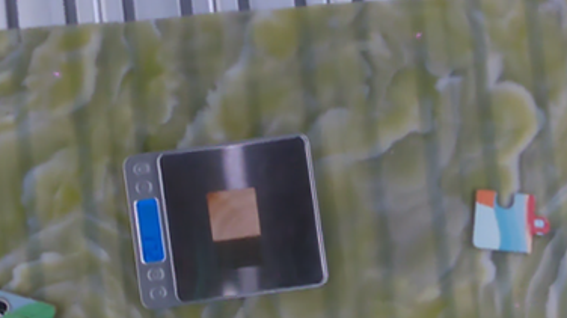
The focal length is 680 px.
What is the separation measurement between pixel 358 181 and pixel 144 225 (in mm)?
152

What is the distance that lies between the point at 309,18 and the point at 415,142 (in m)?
0.114

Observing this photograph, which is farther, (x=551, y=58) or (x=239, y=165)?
(x=551, y=58)

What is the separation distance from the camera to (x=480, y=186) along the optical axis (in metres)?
0.487

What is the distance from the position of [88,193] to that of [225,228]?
0.108m

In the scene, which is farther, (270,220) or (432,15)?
(432,15)

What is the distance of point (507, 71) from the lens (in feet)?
1.621

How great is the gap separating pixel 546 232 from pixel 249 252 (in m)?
0.209

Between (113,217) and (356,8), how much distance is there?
0.225m

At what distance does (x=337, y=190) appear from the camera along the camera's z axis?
479 mm

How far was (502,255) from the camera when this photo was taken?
48.5 cm

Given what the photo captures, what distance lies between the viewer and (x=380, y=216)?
48.1 centimetres

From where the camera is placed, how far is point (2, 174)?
46.3 centimetres

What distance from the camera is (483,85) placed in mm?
492

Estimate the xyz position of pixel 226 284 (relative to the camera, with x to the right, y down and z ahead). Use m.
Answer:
(-0.038, 0.085, 0.458)

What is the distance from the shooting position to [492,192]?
1.599 feet

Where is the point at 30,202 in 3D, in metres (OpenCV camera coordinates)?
(-0.175, 0.030, 0.463)

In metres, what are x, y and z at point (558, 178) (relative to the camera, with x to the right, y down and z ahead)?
(0.193, 0.014, 0.492)

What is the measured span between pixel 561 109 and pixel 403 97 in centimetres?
11.2

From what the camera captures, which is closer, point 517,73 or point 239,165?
point 239,165

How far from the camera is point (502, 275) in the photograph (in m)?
0.484
